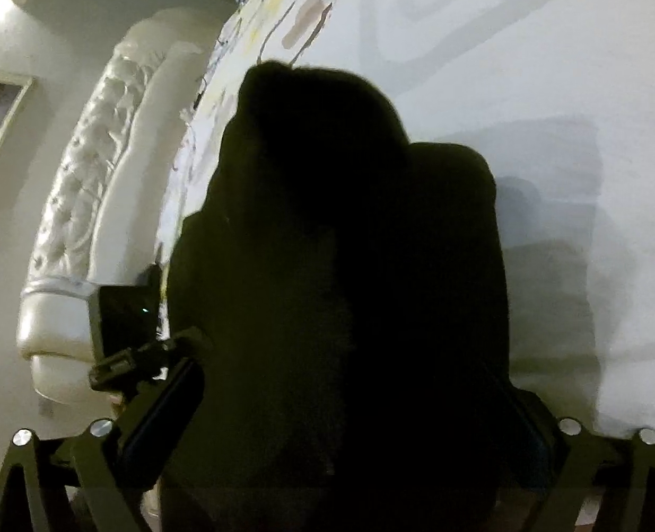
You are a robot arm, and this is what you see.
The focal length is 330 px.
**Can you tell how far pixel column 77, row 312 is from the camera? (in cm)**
92.3

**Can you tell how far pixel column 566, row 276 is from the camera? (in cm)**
8.0

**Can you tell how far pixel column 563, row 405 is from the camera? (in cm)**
7.2

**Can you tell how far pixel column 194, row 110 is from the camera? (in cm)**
116.7

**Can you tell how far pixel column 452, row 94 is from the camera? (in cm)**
12.8

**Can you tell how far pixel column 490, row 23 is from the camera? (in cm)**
11.0

